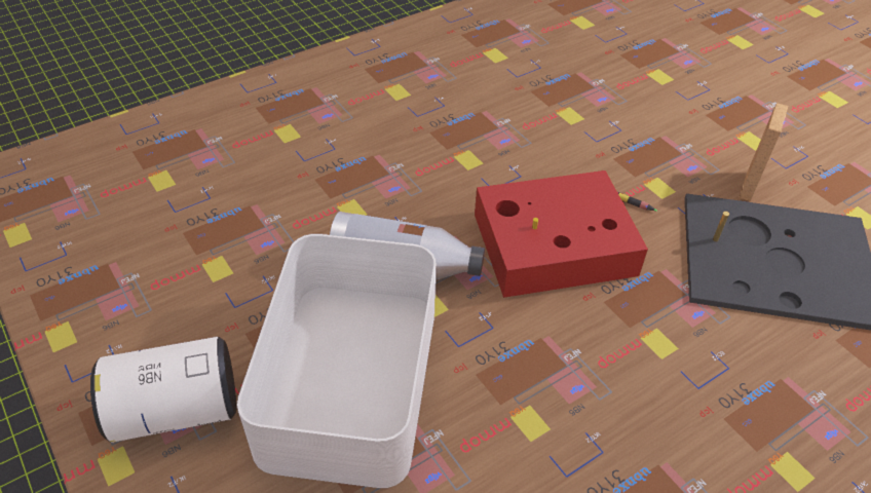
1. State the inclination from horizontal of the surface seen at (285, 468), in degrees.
90
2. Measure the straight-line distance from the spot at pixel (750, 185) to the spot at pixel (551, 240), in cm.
27.1
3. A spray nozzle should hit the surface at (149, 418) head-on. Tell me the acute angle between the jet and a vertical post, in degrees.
73
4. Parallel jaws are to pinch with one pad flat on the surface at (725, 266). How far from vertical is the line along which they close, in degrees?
0
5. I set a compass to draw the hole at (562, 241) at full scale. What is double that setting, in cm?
1.9
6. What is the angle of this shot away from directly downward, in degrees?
43
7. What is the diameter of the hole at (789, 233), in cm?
1.3
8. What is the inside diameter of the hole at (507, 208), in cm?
2.6
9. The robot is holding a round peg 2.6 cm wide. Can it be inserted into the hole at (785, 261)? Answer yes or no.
Yes.
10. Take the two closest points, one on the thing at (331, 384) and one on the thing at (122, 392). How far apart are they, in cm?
1.7
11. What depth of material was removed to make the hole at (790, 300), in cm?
0.7
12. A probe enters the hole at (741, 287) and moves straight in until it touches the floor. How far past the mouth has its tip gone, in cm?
0.4
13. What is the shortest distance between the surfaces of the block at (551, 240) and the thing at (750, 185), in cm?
16.4
